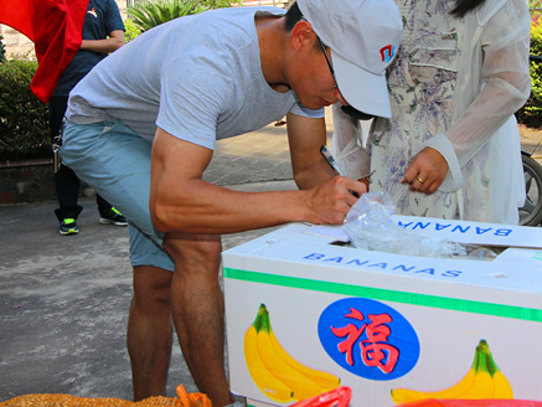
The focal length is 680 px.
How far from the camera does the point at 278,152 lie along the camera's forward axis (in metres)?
7.74

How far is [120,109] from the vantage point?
78.9 inches

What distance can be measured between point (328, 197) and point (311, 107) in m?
0.27

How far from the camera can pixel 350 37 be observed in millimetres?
1573

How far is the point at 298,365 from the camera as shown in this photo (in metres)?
1.28

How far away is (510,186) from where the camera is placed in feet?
7.12

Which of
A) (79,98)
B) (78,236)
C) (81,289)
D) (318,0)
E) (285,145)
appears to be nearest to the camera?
(318,0)

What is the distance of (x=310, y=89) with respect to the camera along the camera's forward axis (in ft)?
5.62

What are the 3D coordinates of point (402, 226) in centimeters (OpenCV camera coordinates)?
(31, 5, 160)

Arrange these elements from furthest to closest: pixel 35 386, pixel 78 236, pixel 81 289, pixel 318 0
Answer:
pixel 78 236 → pixel 81 289 → pixel 35 386 → pixel 318 0

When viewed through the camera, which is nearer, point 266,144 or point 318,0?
point 318,0

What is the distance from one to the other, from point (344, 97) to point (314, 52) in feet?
0.50

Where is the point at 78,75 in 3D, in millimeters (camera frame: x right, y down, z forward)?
(-1340, -901, 4850)

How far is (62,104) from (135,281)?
2977 mm

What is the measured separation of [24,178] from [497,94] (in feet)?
17.1

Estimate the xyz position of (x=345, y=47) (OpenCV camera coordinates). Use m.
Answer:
(0.18, -0.37, 1.58)

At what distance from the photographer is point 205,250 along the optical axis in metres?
1.85

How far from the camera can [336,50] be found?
1.60 meters

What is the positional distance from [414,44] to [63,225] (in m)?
3.64

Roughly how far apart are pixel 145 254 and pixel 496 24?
4.18 feet

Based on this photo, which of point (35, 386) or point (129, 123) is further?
point (35, 386)

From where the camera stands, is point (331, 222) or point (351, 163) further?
point (351, 163)

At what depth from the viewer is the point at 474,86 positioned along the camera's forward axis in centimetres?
208
